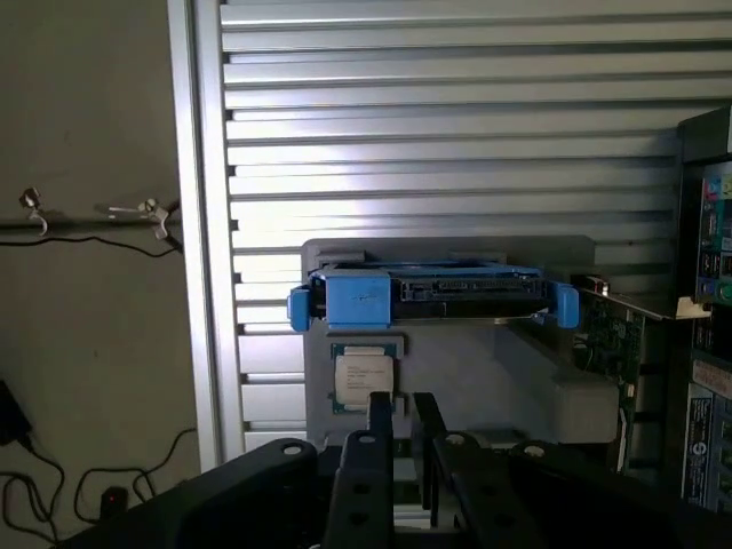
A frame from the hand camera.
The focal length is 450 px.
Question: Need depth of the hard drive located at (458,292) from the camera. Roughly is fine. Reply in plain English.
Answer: From the lens, the hard drive located at (458,292) is about 18 centimeters away.

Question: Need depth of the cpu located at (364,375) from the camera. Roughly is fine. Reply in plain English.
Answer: From the lens, the cpu located at (364,375) is about 33 centimeters away.

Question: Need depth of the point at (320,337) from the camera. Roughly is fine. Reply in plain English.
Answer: From the lens, the point at (320,337) is about 34 centimeters away.

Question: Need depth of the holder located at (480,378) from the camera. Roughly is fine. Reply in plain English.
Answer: From the lens, the holder located at (480,378) is about 34 centimeters away.

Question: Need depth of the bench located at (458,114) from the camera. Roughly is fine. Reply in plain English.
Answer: From the lens, the bench located at (458,114) is about 33 centimeters away.

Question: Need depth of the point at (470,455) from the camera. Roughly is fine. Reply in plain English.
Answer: From the lens, the point at (470,455) is about 10 centimeters away.

